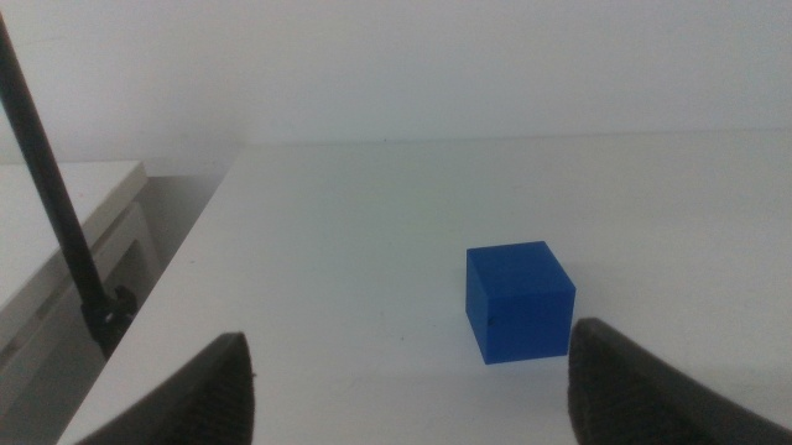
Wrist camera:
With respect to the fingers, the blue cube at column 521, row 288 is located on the right.
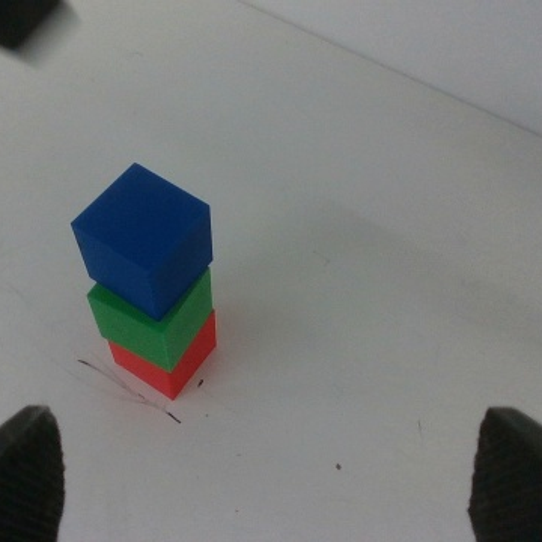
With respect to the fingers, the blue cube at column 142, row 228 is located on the left.
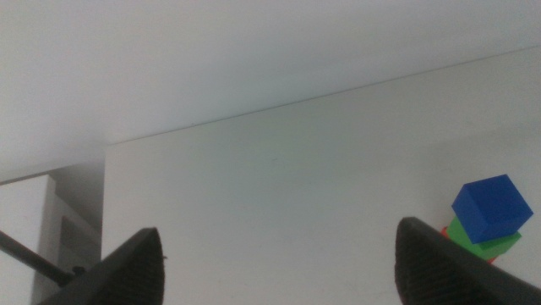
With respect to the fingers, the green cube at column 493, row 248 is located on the right.
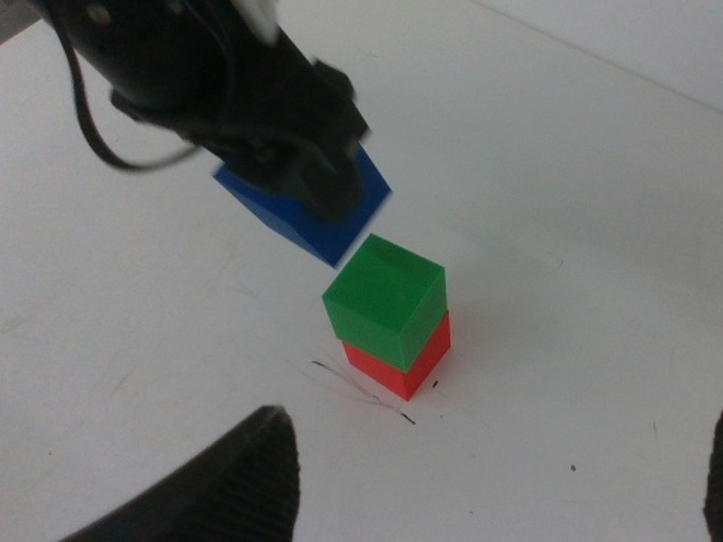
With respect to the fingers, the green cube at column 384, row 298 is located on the left.
